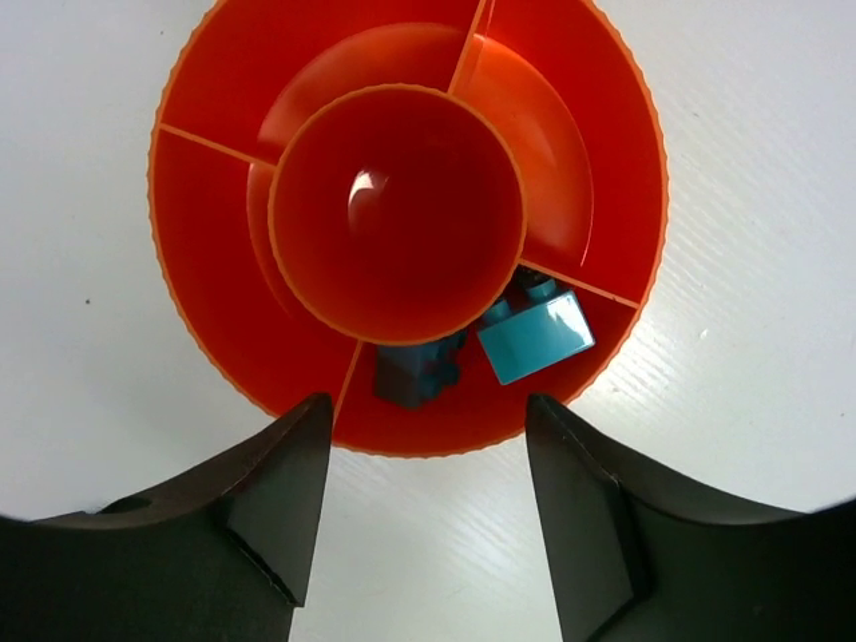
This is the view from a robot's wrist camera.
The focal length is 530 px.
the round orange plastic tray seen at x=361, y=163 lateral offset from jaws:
left by 2 cm
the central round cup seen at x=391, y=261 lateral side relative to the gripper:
left
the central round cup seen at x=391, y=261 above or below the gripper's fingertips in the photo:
above
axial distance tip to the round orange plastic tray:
7 cm
